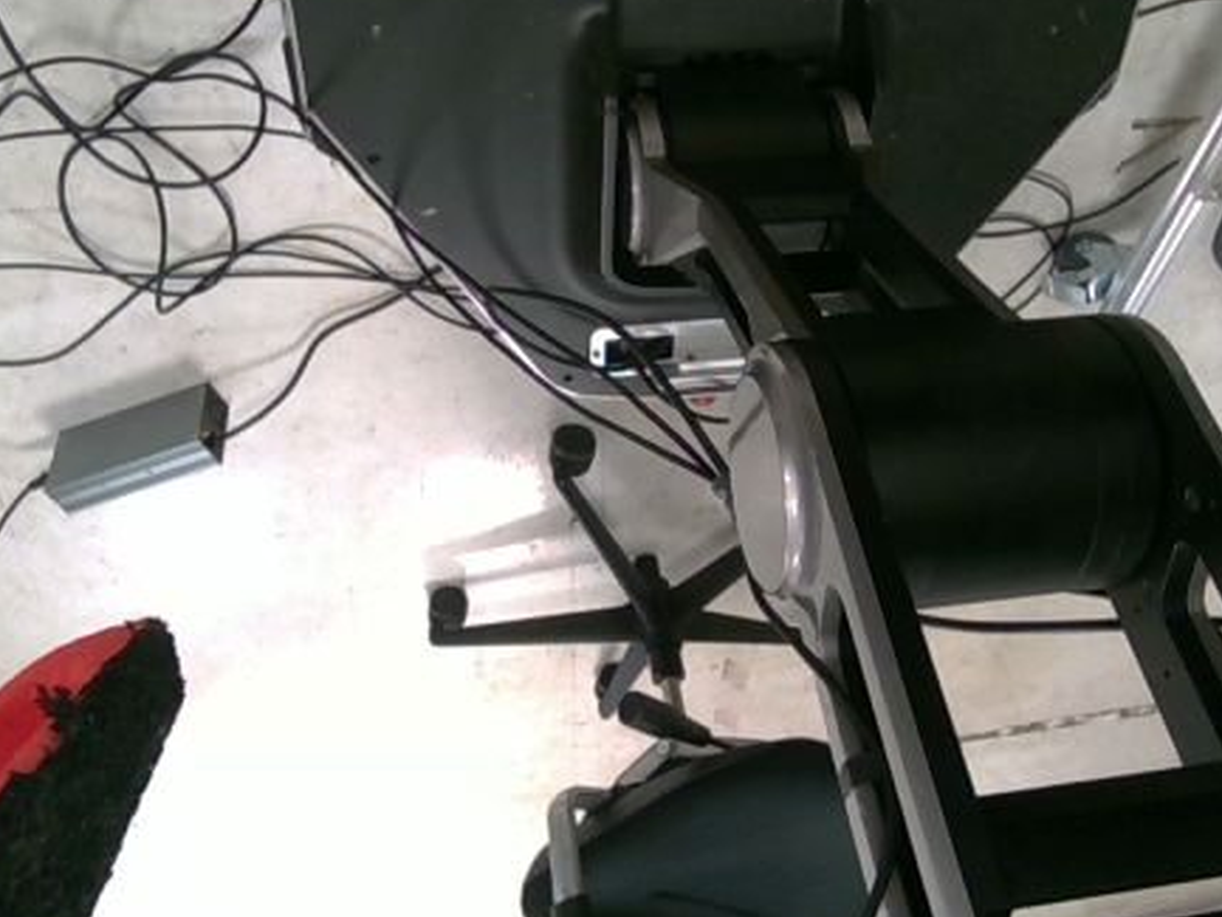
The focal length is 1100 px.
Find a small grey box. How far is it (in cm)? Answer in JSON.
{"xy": [134, 450], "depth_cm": 128.7}
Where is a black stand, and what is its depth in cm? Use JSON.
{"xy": [661, 613], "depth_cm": 159.1}
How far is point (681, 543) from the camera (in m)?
1.658
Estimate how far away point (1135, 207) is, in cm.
135.0
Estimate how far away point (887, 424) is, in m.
0.435
